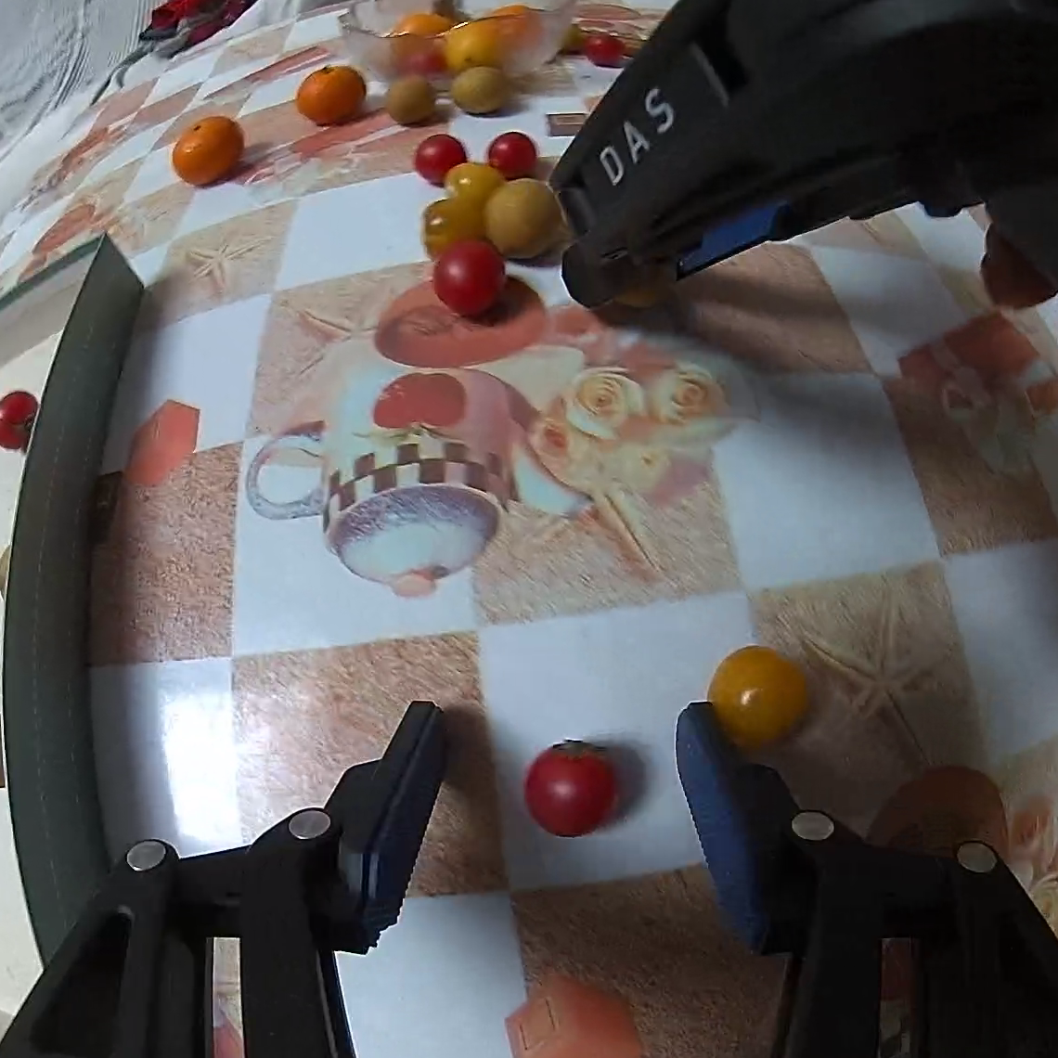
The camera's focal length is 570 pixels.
distance from camera to the red cherry tomato at (571, 781):
109 mm
the red cherry tomato at (571, 781) real width:
19 mm
